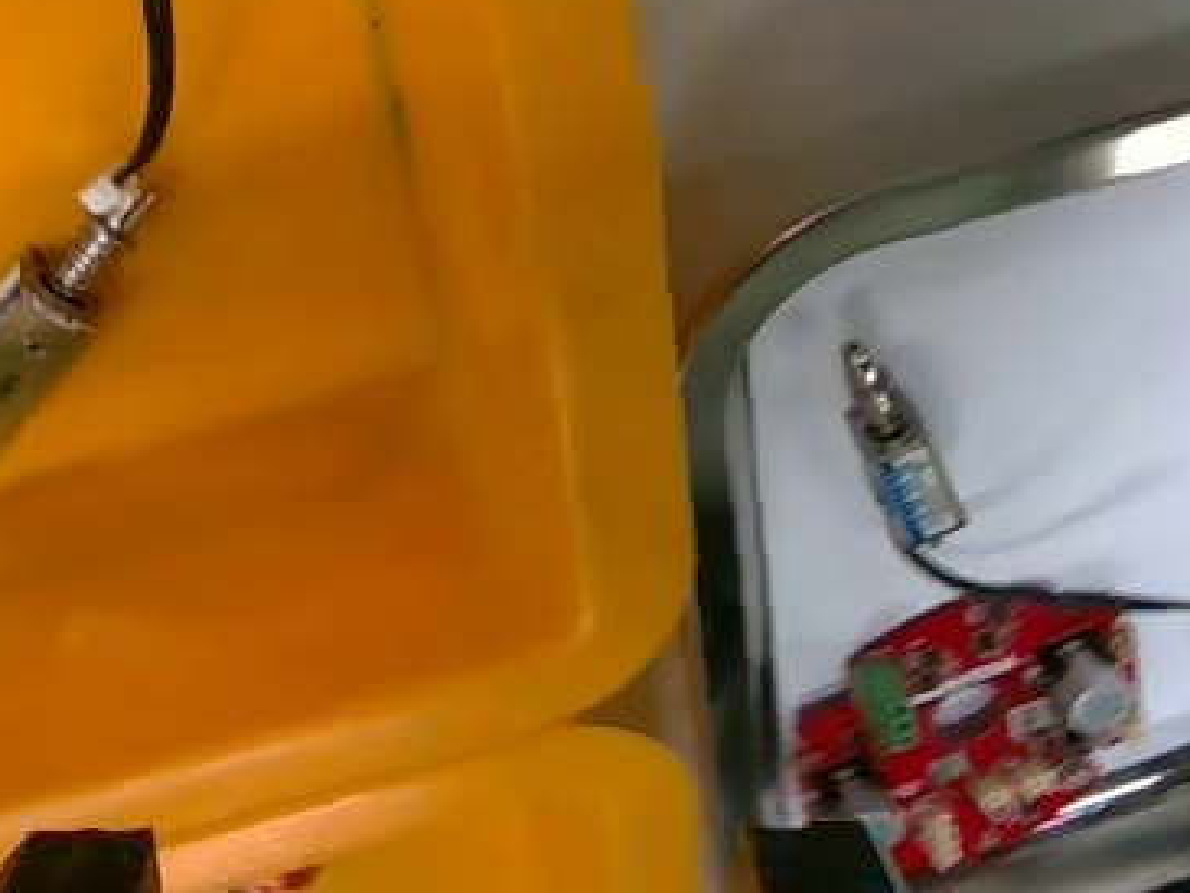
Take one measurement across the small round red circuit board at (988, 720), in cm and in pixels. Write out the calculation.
Physical size ≈ 8.8 cm
Endpoints: (808, 801), (1132, 656)
Size in the image = √((1132 - 808)² + (801 - 656)²) = 355 px
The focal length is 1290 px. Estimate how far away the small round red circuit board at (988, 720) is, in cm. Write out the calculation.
Distance = focal length × physical size / size in the image = 1290 × 8.8 / 355 = 32.0 cm
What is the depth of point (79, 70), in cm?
19.0
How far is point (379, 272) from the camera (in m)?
0.219
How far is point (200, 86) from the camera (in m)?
0.195
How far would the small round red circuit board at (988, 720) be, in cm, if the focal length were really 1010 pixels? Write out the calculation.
Distance = focal length × physical size / size in the image = 1010 × 8.8 / 355 = 25.0 cm
